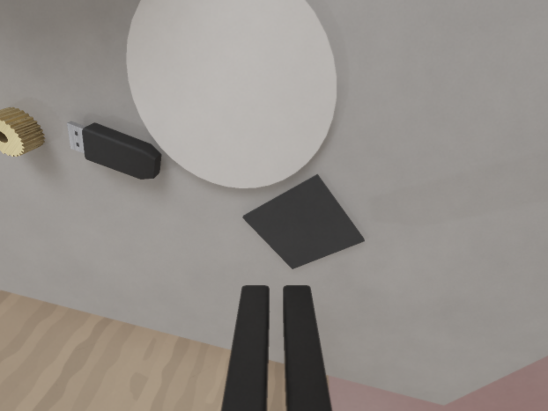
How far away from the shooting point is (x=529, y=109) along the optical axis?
0.326ft

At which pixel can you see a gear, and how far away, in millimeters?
(15, 132), 123 millimeters

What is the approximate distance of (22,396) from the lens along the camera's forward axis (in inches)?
16.99

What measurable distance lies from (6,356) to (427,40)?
0.735 metres

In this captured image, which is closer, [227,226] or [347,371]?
[227,226]

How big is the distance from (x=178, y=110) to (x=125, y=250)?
0.392ft

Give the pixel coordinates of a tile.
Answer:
[304, 223]

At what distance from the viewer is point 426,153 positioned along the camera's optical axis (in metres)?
0.114

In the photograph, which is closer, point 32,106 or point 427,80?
point 427,80

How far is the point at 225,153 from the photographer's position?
12.3 centimetres

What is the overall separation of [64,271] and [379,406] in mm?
2450

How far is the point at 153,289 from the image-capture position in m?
0.208

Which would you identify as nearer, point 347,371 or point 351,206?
point 351,206

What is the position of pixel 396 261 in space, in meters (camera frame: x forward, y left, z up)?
(0.155, -0.073, -0.034)

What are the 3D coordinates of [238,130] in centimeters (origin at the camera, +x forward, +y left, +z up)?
(11.6, 1.6, 3.3)

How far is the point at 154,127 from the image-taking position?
12.0 centimetres

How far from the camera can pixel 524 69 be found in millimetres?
92

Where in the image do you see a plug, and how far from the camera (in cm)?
(115,150), 12.4 cm

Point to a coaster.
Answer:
[233,83]

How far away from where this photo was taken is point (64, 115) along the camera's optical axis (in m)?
0.128

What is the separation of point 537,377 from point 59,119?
224.5 centimetres
